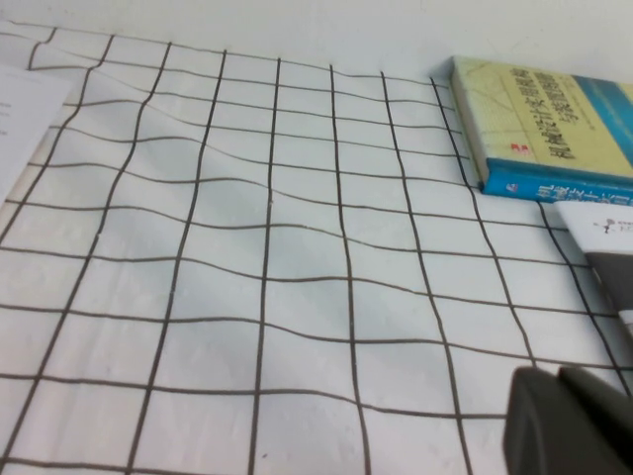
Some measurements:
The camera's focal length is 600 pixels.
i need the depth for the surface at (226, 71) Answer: Approximately 0.508 meters.
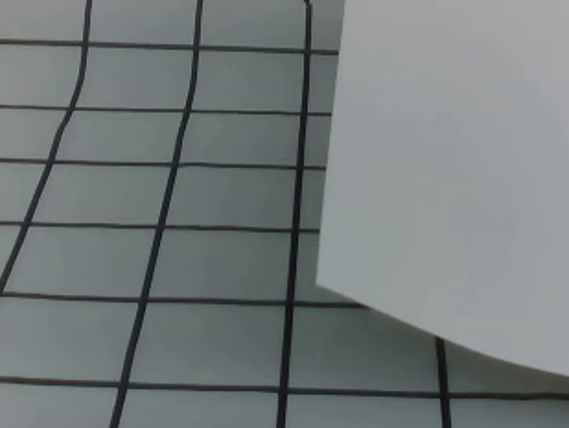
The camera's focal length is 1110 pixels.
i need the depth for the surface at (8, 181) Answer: Approximately 0.436 meters.
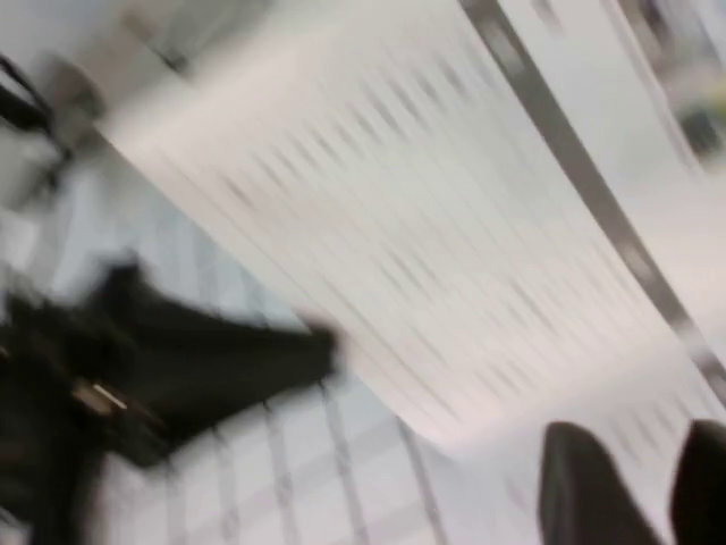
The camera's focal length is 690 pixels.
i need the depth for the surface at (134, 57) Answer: Approximately 0.928 meters.
